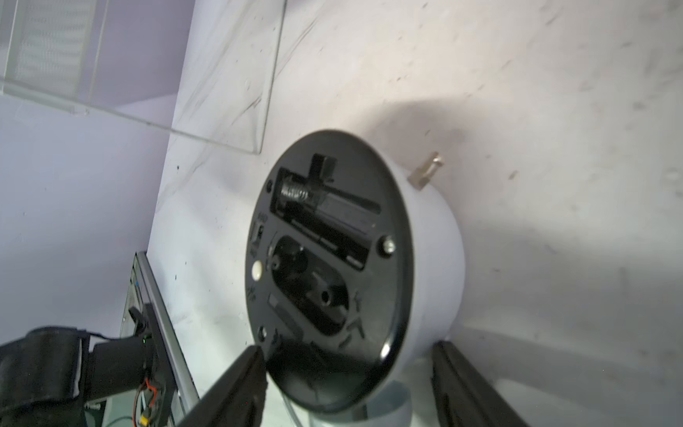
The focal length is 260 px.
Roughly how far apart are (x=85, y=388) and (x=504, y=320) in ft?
1.476

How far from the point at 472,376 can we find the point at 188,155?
0.440 meters

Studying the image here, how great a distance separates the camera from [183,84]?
0.492 metres

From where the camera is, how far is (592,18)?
0.250ft

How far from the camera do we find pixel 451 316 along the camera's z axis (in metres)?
0.094

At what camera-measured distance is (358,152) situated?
0.263 feet

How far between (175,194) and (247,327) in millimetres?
315

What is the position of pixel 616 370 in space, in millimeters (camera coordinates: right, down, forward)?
(72, 38, 67)

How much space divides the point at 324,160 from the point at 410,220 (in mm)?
37

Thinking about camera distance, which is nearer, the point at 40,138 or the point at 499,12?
the point at 499,12

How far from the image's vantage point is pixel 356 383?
70mm

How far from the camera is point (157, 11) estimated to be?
1.745ft

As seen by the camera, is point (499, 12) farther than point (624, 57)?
Yes

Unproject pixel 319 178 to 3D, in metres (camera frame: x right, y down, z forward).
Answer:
(-0.008, -0.011, 0.091)

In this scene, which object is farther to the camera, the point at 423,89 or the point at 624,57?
the point at 423,89

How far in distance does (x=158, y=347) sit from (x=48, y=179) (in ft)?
1.291

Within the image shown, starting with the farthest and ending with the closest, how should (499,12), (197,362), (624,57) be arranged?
1. (197,362)
2. (499,12)
3. (624,57)

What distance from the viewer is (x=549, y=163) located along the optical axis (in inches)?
3.16

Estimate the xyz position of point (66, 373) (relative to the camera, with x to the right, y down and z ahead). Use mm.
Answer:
(-303, 165, 299)

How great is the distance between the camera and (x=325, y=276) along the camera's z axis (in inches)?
3.31

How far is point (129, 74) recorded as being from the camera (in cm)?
52.8

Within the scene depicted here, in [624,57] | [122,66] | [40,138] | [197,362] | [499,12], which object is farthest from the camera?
[122,66]
